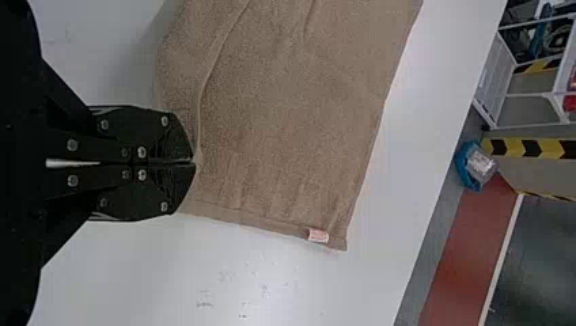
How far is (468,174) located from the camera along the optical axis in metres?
1.969

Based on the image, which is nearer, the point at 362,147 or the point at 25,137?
the point at 25,137

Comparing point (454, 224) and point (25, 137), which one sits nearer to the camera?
point (25, 137)

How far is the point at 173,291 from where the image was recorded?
28.3 cm

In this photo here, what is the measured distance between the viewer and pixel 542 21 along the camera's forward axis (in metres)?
1.835

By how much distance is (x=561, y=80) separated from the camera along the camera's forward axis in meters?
1.638

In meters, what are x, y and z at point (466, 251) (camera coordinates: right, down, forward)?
(1.277, 0.662, 2.146)

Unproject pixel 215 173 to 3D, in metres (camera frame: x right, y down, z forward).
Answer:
(-0.077, 0.011, 0.293)

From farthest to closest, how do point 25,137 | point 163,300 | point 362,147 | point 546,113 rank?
1. point 546,113
2. point 362,147
3. point 163,300
4. point 25,137

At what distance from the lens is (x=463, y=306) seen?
219.1 centimetres

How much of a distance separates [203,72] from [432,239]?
6.556 ft

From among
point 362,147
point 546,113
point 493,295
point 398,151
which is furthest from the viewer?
point 493,295

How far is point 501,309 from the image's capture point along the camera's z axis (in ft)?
8.372

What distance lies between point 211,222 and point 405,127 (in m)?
0.314

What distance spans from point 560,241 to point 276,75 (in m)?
4.253

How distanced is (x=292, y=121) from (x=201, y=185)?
12.1cm

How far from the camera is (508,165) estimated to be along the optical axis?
7.045 ft

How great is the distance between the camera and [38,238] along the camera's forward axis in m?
0.099

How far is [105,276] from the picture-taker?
25.2 centimetres

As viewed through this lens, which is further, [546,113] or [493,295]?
[493,295]

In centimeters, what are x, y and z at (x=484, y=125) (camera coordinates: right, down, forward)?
(140.6, -26.5, 214.5)

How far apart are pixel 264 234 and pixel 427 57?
0.370 m

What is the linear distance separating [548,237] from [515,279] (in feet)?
2.522
